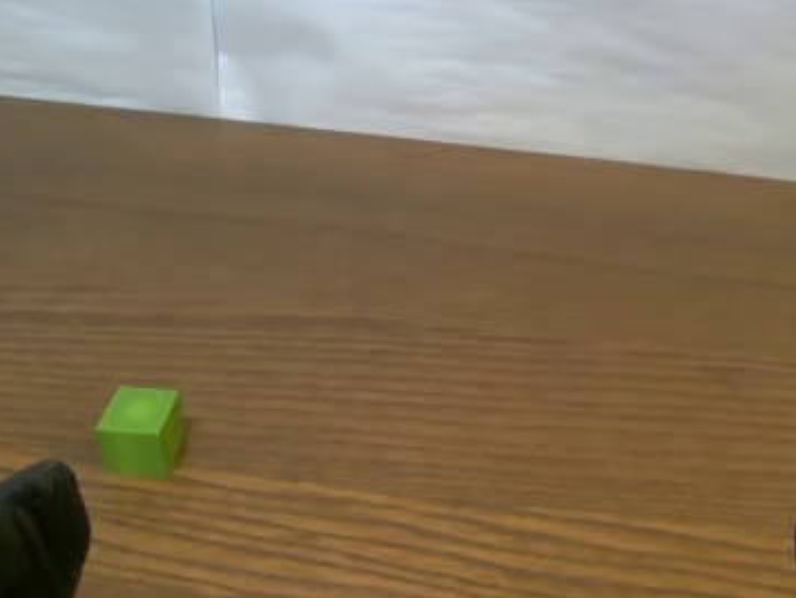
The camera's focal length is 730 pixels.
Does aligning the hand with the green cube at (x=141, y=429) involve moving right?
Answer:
No
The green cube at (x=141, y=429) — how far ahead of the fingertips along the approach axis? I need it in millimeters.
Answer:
159 millimeters
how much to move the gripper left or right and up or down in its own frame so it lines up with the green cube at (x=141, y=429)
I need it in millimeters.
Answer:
Left 125 millimeters, down 122 millimeters
